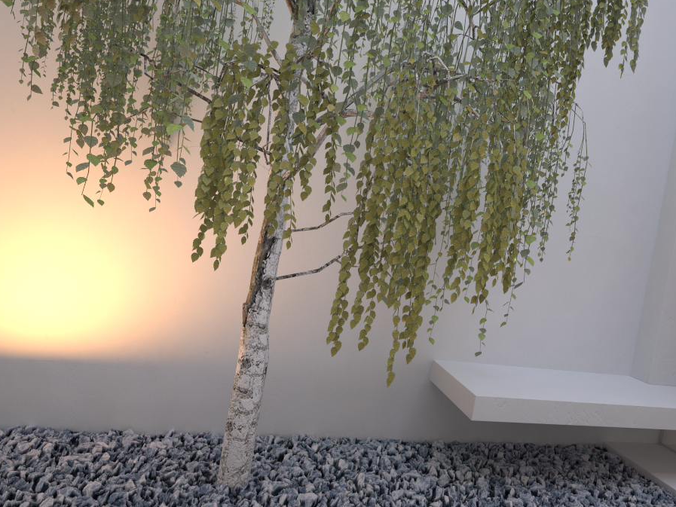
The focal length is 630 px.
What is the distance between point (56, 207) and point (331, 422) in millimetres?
1444

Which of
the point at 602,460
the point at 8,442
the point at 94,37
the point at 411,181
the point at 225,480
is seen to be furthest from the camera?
the point at 602,460

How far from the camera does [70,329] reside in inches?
117

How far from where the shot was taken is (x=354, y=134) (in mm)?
3031

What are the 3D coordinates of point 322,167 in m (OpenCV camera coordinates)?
(-0.07, -0.39, 3.03)

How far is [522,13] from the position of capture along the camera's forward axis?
6.88 feet

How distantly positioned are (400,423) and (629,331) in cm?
135

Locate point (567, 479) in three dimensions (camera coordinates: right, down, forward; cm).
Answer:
(104, 105, 272)

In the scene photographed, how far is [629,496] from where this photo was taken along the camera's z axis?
8.28ft

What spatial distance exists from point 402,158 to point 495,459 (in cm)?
200

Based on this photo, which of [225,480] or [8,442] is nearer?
[225,480]

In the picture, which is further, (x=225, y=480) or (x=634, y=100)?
(x=634, y=100)

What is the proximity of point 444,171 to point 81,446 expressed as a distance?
187 centimetres

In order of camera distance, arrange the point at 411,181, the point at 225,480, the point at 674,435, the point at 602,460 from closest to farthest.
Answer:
the point at 411,181
the point at 225,480
the point at 602,460
the point at 674,435

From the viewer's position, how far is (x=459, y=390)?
266 centimetres

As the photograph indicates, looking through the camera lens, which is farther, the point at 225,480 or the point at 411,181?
the point at 225,480

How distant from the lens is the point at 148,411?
3.01m

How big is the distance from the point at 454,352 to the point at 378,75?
1.42m

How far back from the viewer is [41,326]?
9.68 feet

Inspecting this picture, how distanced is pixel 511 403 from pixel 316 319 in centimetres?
102

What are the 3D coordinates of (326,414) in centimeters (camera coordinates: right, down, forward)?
(-4, 76, 309)

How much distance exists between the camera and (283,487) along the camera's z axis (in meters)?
2.48

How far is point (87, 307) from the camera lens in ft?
9.72
